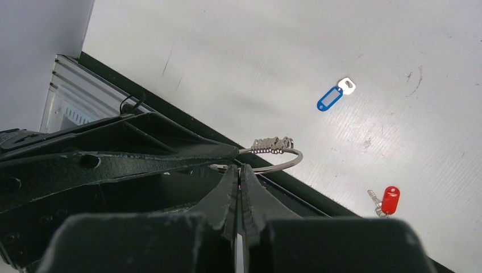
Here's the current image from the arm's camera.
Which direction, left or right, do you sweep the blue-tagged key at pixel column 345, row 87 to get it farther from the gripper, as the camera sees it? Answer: Right
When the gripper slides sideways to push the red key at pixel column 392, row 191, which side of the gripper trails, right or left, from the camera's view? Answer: Left
